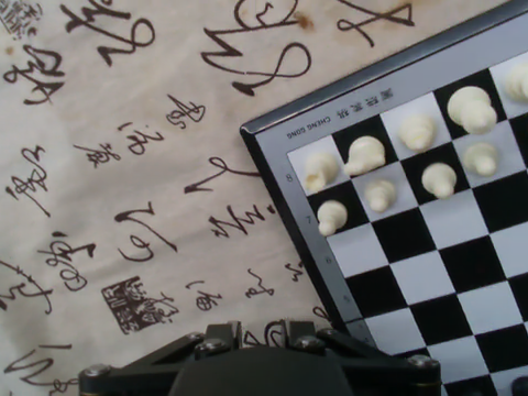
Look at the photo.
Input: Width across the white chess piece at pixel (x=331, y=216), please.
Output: Around 0.012 m across.
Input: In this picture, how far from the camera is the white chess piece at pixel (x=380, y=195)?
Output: It's about 0.208 m away.
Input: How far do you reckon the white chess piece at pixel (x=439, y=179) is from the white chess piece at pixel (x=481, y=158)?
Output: Somewhere around 0.018 m.
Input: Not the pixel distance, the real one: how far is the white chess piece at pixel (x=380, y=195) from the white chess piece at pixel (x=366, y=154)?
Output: They're about 0.019 m apart.
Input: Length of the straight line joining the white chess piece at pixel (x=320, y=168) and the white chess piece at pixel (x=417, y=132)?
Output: It's about 0.042 m.
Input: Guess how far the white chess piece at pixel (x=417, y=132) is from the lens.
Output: That's 0.192 m.
